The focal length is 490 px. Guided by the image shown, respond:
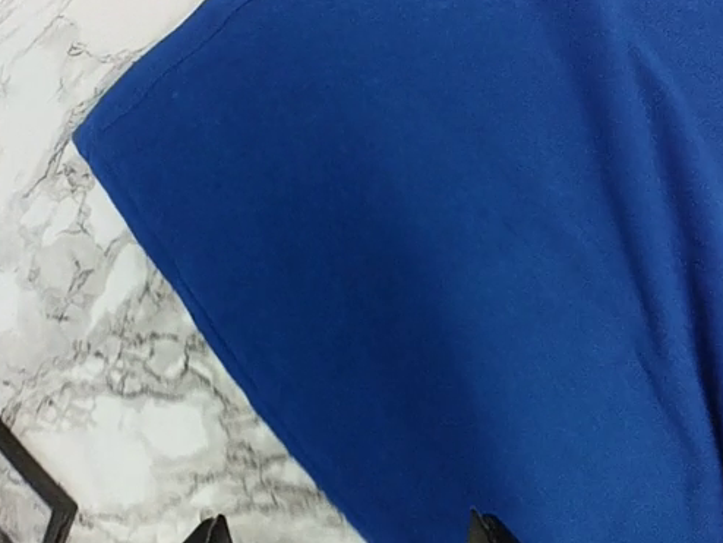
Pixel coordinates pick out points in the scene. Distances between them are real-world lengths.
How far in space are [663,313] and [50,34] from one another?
31.7cm

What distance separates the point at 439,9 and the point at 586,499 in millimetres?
178

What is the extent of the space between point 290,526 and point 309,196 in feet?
0.386

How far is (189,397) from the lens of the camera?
0.571ft

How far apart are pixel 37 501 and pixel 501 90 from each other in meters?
0.268

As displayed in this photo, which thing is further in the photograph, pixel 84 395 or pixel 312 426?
pixel 84 395

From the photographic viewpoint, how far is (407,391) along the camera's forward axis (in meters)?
0.154

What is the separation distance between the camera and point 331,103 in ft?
0.559

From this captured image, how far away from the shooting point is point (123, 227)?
0.189m

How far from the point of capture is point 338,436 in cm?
15.7

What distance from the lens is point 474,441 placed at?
14.7 cm

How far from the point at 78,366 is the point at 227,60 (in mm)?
144

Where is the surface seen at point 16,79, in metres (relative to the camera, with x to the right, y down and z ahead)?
(-0.196, -0.112, 0.220)

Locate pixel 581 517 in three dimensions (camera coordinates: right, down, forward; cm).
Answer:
(7.2, 7.9, 13.6)

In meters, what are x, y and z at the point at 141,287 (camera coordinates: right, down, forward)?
(-0.088, 0.006, 0.184)

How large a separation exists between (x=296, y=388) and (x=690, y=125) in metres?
0.164

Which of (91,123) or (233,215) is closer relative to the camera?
(233,215)

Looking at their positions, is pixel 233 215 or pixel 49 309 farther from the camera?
pixel 49 309

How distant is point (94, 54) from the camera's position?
0.206 m

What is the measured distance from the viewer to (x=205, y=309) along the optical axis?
172mm

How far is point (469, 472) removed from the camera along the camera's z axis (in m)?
0.147
